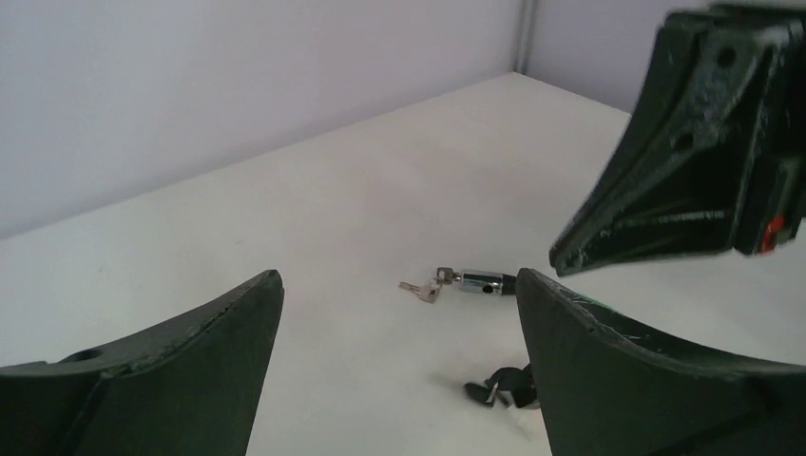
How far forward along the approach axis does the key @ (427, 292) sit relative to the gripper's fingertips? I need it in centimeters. 12.5 cm
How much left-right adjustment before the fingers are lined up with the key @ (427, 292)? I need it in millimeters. right: 24 mm
